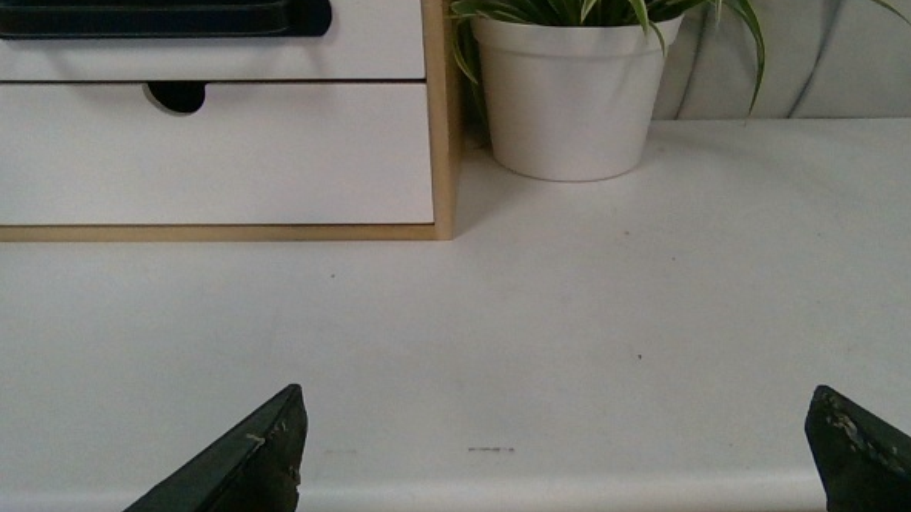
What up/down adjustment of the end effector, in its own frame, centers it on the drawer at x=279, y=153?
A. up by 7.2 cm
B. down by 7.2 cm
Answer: B. down by 7.2 cm
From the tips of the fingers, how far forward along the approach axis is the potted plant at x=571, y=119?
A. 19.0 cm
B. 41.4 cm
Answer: B. 41.4 cm
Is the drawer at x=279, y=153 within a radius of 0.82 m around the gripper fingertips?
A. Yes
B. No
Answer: A. Yes
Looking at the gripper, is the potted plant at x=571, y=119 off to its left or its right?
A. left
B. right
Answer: B. right
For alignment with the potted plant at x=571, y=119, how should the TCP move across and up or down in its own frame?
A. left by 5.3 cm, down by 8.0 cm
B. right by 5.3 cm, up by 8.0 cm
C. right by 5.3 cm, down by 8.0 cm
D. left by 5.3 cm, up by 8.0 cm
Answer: C. right by 5.3 cm, down by 8.0 cm
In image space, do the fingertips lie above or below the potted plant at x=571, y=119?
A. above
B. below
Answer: B. below
